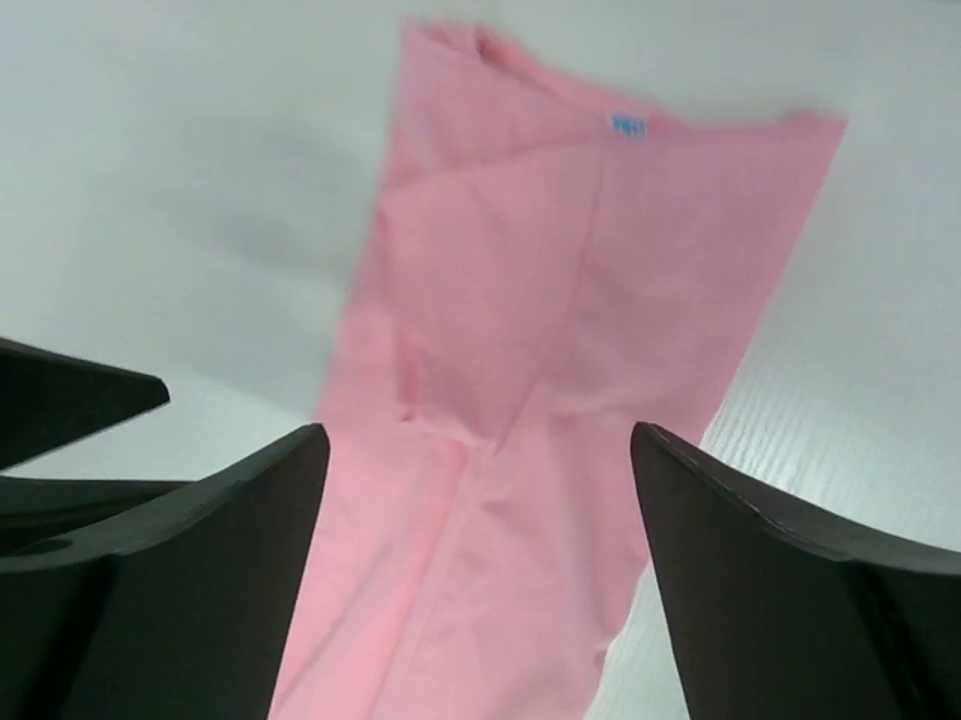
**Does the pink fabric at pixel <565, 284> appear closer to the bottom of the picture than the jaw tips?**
No.

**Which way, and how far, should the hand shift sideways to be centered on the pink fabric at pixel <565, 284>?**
Measured left/right from the fingertips, the pink fabric at pixel <565, 284> sits 48 millimeters right.

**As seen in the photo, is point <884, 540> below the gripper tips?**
Yes.

